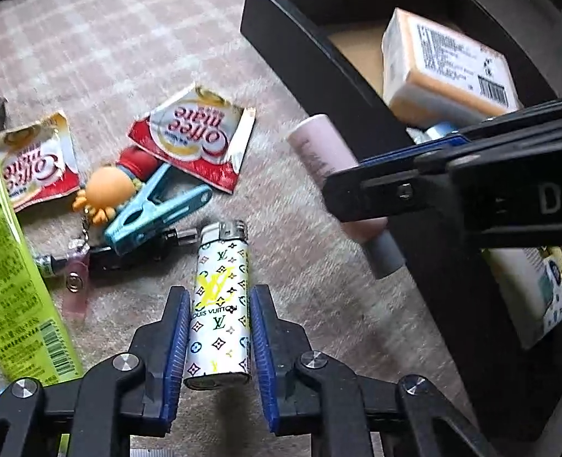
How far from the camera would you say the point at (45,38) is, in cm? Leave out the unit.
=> 18.7
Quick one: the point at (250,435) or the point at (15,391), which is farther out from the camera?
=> point at (250,435)
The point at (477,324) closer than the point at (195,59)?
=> yep
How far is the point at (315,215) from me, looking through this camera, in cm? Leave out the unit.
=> 19.9
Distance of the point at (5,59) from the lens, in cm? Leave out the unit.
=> 17.2
